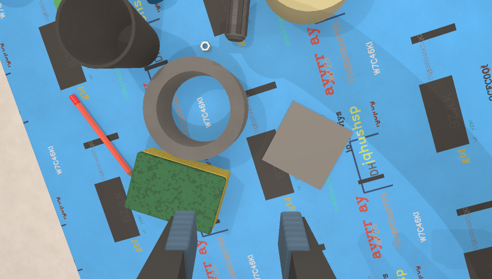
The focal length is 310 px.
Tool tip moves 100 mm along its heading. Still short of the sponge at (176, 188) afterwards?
Yes
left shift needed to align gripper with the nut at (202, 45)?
Yes
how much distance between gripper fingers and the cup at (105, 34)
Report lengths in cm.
31.0
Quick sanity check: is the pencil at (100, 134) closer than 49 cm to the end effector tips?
Yes
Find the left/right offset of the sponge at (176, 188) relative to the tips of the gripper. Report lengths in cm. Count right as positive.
-6.9
